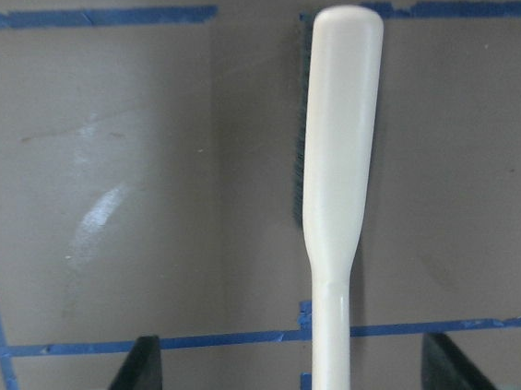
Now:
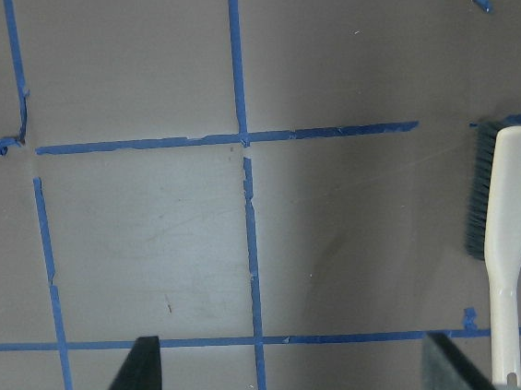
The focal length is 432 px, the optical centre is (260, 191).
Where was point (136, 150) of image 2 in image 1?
out of view
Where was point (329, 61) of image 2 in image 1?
out of view
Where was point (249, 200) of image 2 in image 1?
out of view
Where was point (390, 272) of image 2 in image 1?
[182, 254]
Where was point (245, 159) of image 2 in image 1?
out of view
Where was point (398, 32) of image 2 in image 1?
out of view
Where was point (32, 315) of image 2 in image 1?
out of view
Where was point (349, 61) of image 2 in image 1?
out of view
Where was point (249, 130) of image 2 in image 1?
out of view
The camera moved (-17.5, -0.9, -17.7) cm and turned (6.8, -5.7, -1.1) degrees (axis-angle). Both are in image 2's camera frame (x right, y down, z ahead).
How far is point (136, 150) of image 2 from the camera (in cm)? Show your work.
Same point in image 1: out of view, so can't triangulate
Depth by eye ≈ 48.0 cm
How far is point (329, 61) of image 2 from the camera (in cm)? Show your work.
Same point in image 1: out of view, so can't triangulate
Depth by eye ≈ 45.0 cm
